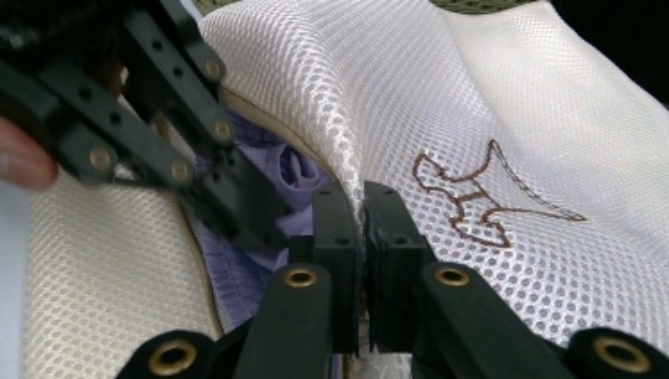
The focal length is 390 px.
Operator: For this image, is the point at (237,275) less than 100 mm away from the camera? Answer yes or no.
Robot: no
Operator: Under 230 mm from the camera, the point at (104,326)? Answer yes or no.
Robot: yes
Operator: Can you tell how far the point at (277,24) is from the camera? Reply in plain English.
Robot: About 144 mm.
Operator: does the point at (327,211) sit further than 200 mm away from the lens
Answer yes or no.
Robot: no
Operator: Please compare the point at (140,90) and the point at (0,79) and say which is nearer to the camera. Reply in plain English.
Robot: The point at (0,79) sits closer.
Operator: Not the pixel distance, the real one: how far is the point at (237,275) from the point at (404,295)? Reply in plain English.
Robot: They're about 114 mm apart.
